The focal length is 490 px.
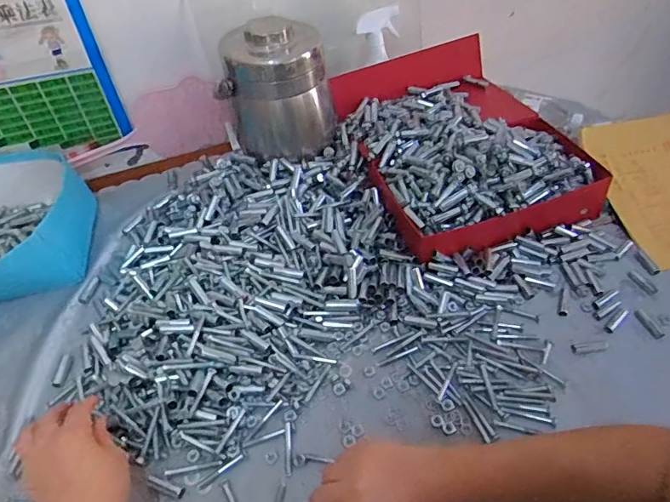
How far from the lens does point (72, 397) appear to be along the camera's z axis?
1.862 ft

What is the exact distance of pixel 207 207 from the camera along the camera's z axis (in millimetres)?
722

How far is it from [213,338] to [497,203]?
390mm

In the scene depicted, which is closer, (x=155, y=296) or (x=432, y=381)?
(x=432, y=381)

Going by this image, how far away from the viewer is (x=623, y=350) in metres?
0.542

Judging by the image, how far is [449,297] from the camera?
61.1 centimetres

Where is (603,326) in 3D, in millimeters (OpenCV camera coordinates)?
(328, 92, 569)

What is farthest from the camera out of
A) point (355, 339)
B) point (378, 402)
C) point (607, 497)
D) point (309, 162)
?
point (309, 162)

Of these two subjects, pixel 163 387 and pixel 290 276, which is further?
pixel 290 276

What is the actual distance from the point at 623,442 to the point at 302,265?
40.7 centimetres

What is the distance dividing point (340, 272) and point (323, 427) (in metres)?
0.197

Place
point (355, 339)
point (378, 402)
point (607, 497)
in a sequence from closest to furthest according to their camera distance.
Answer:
point (607, 497)
point (378, 402)
point (355, 339)

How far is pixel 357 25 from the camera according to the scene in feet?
2.795

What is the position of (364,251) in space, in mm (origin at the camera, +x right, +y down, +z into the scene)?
(40, 0, 644)

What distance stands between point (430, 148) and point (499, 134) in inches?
3.94

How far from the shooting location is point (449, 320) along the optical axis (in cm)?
58.6

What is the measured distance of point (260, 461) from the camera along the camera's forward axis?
1.641 feet

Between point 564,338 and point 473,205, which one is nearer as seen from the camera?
point 564,338

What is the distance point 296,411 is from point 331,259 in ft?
0.665

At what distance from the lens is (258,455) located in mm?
504

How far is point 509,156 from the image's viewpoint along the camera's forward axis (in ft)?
2.114

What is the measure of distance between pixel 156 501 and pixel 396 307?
32.7 centimetres

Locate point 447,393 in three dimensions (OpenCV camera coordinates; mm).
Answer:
(124, 157, 528)
